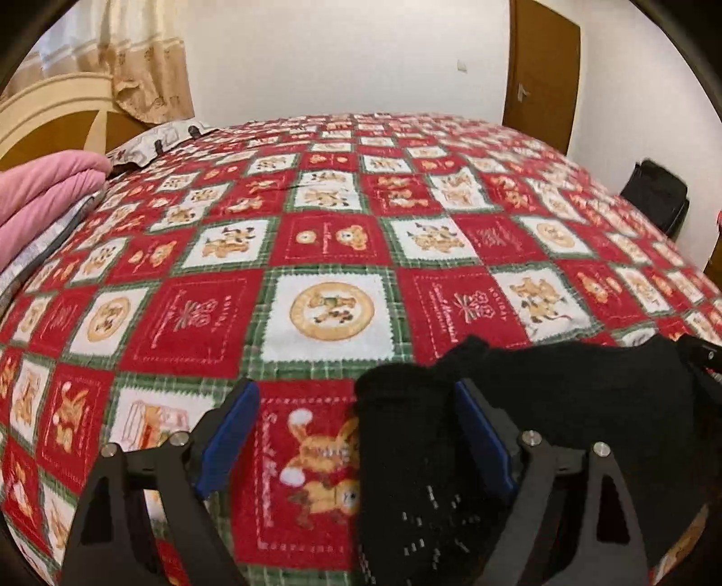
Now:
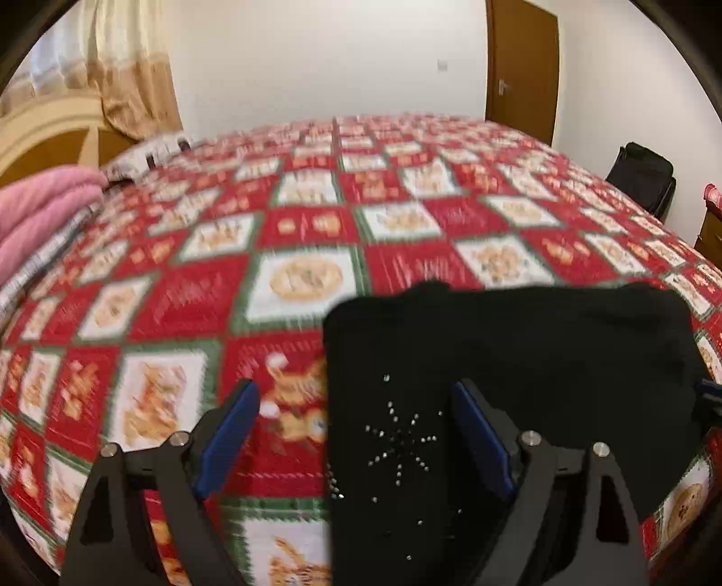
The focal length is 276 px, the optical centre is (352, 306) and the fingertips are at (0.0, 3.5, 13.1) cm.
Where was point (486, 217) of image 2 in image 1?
[521, 241]
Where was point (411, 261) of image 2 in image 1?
[448, 291]
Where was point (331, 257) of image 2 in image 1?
[360, 281]
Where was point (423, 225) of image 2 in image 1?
[457, 246]
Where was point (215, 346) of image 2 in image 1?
[224, 390]
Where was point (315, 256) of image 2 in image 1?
[341, 278]
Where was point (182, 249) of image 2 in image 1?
[185, 253]
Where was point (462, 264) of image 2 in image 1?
[501, 297]
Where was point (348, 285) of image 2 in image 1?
[381, 319]
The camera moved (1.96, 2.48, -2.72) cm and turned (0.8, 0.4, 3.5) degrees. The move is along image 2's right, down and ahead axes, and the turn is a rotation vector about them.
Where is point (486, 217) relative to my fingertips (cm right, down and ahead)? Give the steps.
In image 1: (521, 241)
Lens distortion: too large to triangulate
Depth ≈ 27.7 cm
Right of the camera ≈ 15.4 cm
Down from the camera ≈ -10.3 cm
Offset = (right, down, depth) - fingertips = (15.4, -10.3, 27.7) - (0.0, 3.5, 13.1) = (15.4, -13.8, 14.6) cm
Would the fingertips close on that exact spot? no
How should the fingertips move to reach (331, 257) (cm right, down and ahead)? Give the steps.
In image 1: (360, 281)
Lens distortion: small
With the camera's turn undone = (360, 281) rotated by (-0.8, -0.4, -3.5) degrees = (357, 284)
Shift in y = 284 - 257 = 27 px
Pixels from centre = 284 - 306 = -22 px
Depth = (focal length * move down - pixels from centre * move ahead) / shift = (276 * 2.48 - (-22) * (-2.72)) / 27 = (684.48 - 59.84) / 27 = 624.64 / 27 = 23.1 cm
Right of the camera = (x - centre x) * depth / focal length = (331 - 352) * 23.1 / 276 = -1.8 cm
Down from the camera = (y - centre y) * depth / focal length = (257 - 306) * 23.1 / 276 = -4.1 cm
Offset = (right, down, depth) - fingertips = (-1.8, -4.1, 23.1) - (0.0, 3.5, 13.1) = (-1.8, -7.6, 10.0) cm
Would the fingertips close on that exact spot? no
